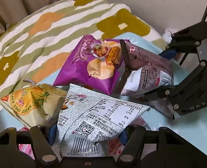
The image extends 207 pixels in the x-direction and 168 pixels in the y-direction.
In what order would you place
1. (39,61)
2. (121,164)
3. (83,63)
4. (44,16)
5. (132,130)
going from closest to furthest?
(121,164) → (132,130) → (83,63) → (39,61) → (44,16)

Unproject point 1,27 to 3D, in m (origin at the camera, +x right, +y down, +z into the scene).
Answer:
(-0.884, -0.526, 0.831)

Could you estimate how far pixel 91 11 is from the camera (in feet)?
2.482

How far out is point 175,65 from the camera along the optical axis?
227 millimetres

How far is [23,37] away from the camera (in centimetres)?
71.2

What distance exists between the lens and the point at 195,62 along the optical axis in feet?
2.269

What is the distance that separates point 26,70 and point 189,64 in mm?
968

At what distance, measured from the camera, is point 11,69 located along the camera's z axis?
1.816 feet

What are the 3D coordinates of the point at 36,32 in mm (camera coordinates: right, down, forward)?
(-409, -330, 705)

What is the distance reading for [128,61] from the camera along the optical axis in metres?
0.192

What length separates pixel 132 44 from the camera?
20.5cm

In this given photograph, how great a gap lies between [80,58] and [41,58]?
0.461 m

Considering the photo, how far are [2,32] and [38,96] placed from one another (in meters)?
1.153

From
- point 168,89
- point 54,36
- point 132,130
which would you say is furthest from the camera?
point 54,36

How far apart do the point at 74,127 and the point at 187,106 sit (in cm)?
12.1

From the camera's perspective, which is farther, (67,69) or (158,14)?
(158,14)

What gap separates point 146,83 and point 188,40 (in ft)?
0.339

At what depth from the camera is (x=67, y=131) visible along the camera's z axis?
4.32 inches

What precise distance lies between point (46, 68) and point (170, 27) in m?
0.763

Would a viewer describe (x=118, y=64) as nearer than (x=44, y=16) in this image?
Yes

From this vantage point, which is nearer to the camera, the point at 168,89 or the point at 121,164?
the point at 121,164

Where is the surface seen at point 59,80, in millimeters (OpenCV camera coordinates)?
(-77, -7, 224)

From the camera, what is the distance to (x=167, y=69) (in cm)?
17.8
